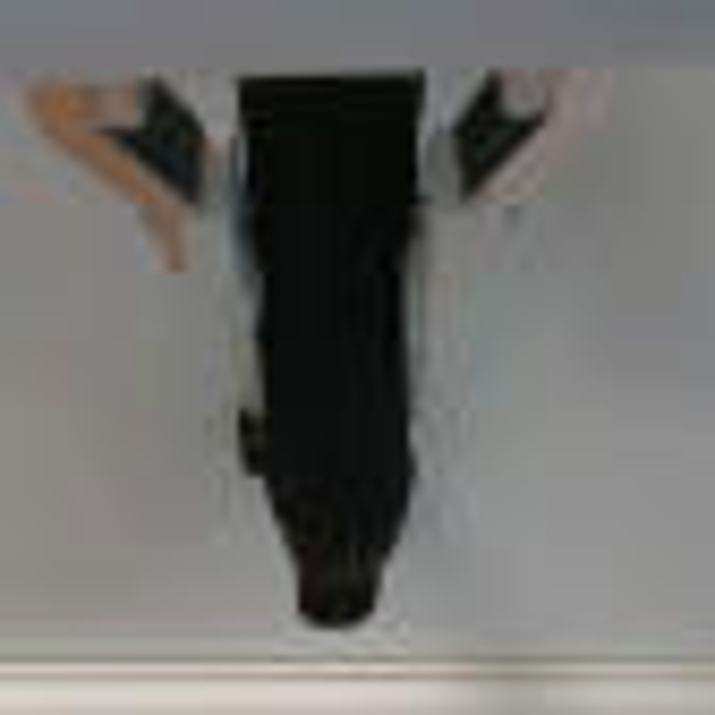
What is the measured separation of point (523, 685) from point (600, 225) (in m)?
0.249

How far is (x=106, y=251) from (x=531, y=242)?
16.6 cm

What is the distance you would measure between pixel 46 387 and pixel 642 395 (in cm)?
25.3

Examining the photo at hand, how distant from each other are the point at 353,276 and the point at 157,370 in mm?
210

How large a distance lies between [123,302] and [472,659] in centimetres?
25.3

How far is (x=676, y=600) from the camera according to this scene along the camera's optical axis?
44.6cm

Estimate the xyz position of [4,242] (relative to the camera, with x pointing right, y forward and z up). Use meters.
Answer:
(-0.139, 0.346, 0.045)

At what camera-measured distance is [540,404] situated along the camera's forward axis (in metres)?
0.385

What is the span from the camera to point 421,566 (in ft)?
1.415

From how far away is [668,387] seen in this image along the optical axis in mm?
383

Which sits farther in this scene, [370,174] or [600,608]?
[600,608]

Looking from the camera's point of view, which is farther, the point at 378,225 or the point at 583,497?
the point at 583,497

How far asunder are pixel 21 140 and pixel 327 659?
0.947ft

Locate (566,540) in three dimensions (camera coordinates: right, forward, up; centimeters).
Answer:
(9.5, 42.6, -8.6)

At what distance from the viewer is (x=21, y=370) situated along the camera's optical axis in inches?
14.72

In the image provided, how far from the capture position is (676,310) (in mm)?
365

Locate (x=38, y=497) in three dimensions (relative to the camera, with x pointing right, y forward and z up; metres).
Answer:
(-0.148, 0.408, -0.063)

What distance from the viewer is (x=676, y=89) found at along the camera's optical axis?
0.322 meters

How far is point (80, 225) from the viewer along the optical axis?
347mm

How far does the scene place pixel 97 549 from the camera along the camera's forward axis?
16.69 inches

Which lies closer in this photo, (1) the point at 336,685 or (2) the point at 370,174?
(2) the point at 370,174
